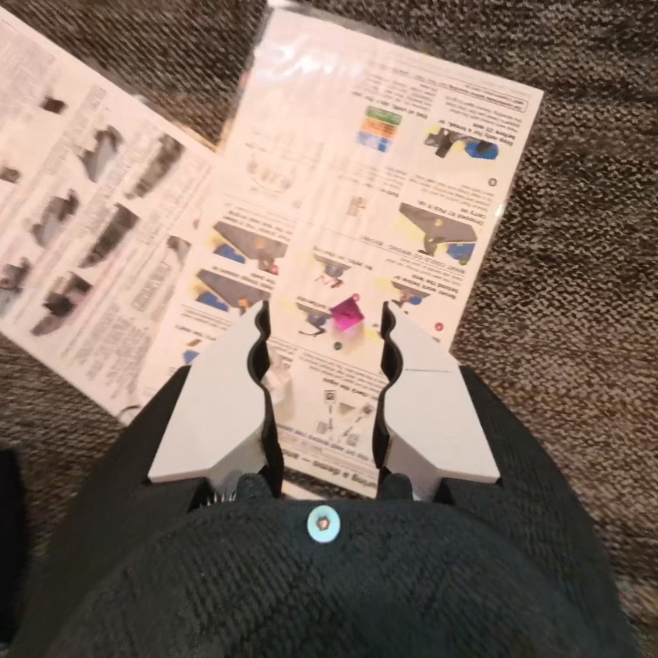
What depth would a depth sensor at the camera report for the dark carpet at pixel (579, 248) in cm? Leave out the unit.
27.7
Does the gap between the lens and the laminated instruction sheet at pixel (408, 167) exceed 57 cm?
nope
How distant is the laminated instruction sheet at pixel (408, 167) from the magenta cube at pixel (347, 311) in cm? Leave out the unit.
15.9
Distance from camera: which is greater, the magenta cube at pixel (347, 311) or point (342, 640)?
magenta cube at pixel (347, 311)
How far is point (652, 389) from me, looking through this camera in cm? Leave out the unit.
27.5
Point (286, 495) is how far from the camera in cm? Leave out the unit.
28.5
